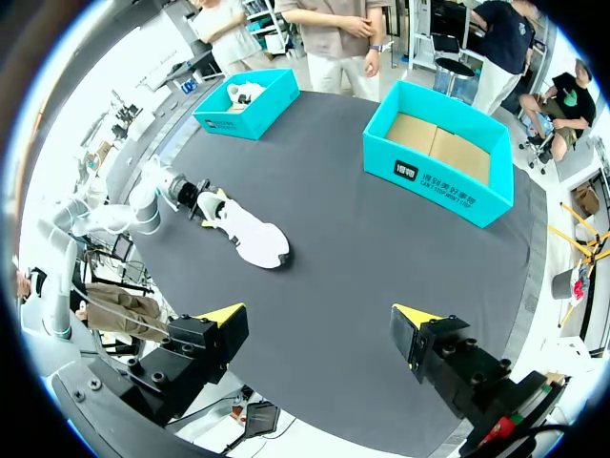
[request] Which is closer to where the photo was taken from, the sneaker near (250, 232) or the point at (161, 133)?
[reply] The sneaker near (250, 232) sits closer.
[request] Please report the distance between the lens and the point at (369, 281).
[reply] Looks like 42.8 cm.
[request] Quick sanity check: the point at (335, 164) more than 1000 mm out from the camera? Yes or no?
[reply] No.
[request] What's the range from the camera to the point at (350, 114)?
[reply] Somewhere near 59.7 cm.
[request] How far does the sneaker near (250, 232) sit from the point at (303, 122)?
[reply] The distance is about 43.9 cm.
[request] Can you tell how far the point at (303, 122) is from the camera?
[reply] That's 62.2 cm.
